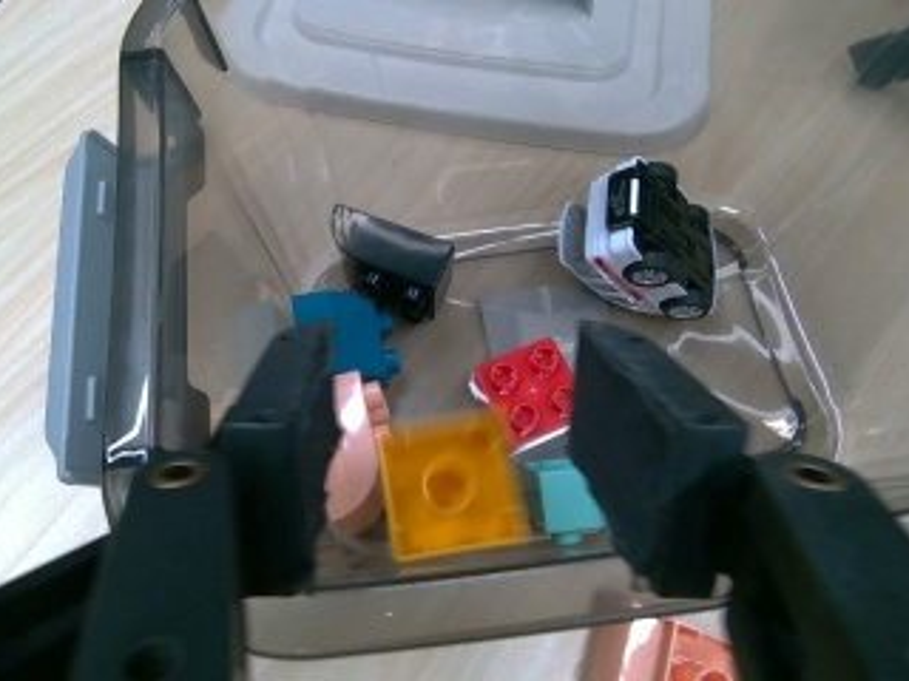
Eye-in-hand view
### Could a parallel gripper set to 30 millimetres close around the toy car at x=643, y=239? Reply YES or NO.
NO

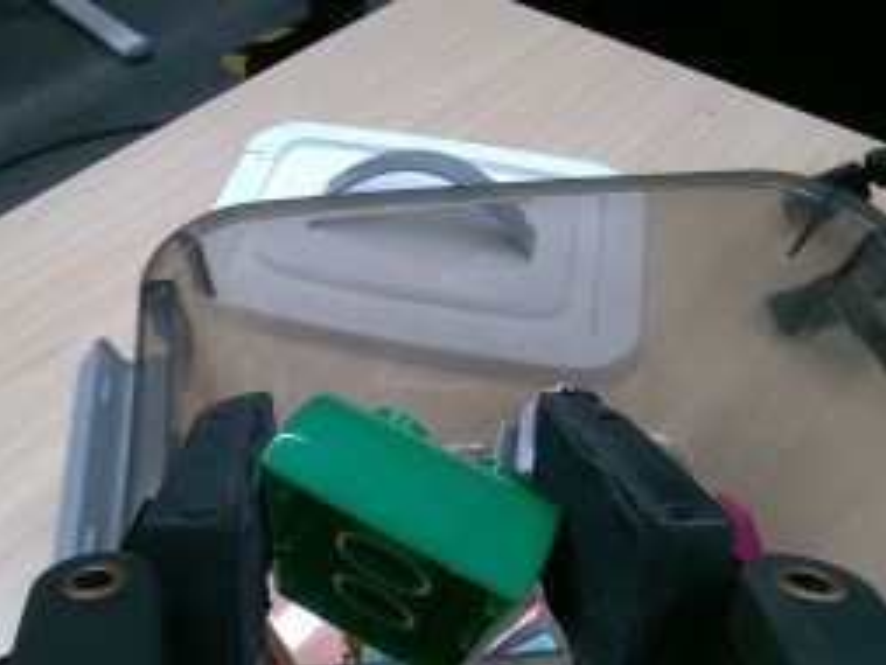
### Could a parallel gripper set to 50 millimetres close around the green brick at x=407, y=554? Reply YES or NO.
YES

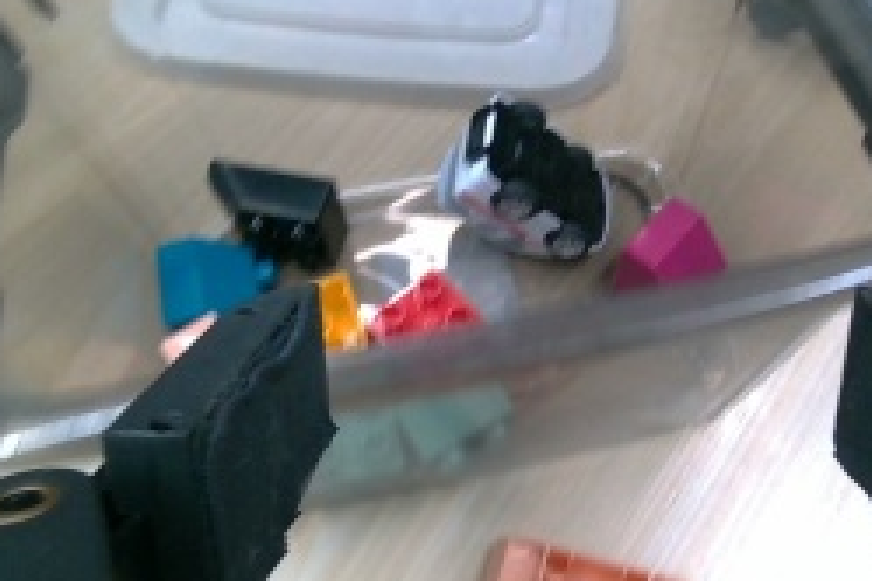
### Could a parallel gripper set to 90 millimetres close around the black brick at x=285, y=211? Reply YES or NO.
YES

